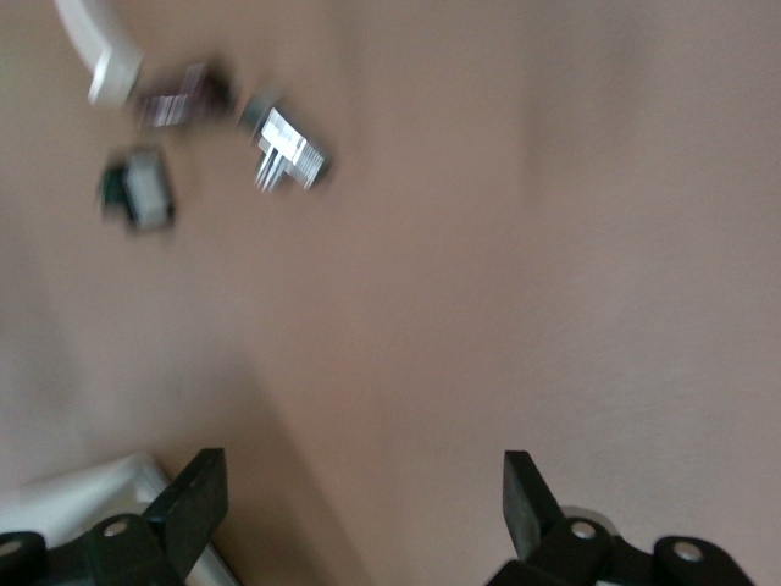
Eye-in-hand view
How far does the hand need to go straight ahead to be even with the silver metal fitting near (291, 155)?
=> 13.5 cm
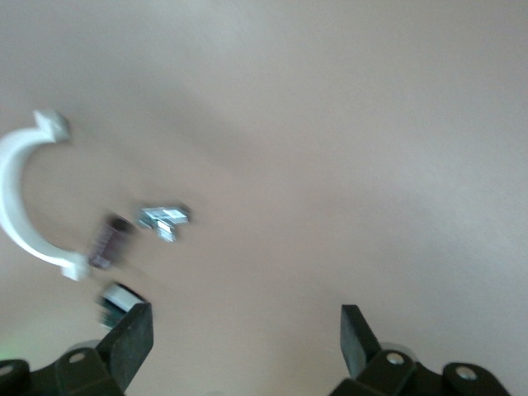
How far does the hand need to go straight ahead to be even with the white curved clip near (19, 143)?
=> 21.2 cm
